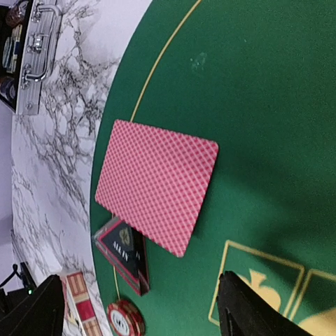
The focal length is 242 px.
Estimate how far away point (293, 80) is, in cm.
8.3
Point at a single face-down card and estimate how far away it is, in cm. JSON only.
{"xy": [157, 184], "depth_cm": 14.0}
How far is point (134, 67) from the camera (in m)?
0.157
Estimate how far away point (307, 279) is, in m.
0.081
